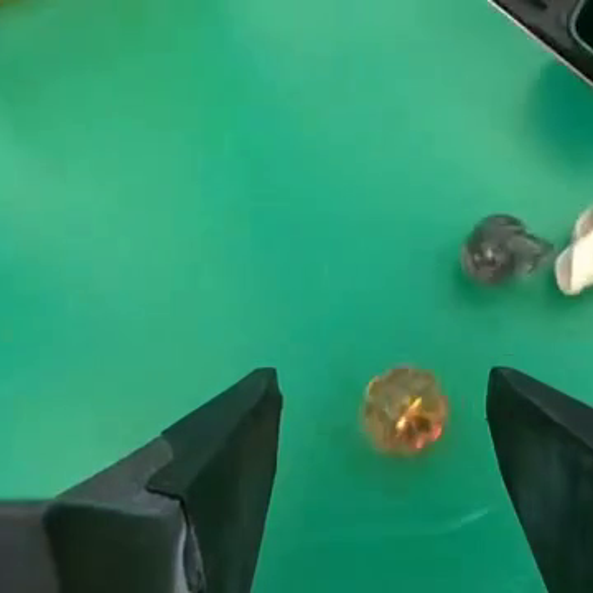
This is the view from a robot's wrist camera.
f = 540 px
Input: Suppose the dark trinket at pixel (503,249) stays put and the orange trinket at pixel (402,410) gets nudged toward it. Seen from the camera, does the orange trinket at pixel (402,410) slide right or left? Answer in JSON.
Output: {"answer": "right"}
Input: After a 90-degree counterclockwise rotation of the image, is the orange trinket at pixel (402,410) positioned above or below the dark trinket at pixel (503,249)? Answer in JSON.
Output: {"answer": "below"}
